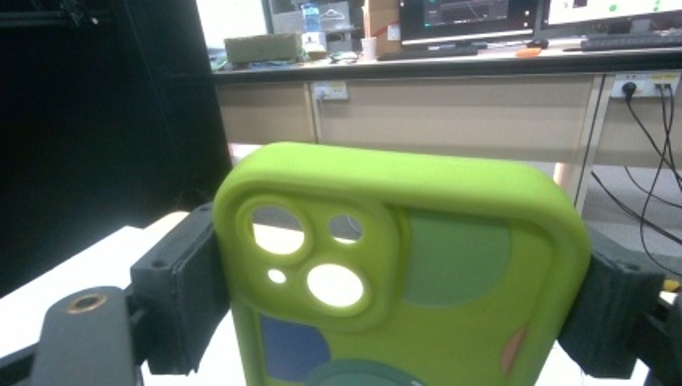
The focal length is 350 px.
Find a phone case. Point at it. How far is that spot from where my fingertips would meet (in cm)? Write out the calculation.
Where the fingertips would meet: pixel (368, 213), depth: about 11.2 cm
Phone case: pixel (417, 298), depth: about 7.9 cm
Ahead = object depth - fingertip depth = 7.9 - 11.2 = -3.3 cm
Right of the fingertips: about 0.8 cm
Down from the fingertips: about 1.7 cm
Distance = sqrt(ahead^2 + right^2 + down^2) = sqrt((-3.3)^2 + 0.8^2 + 1.7^2) = 3.8 cm
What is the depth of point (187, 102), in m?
1.381
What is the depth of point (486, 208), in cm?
6.6
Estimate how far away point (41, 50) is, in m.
1.073
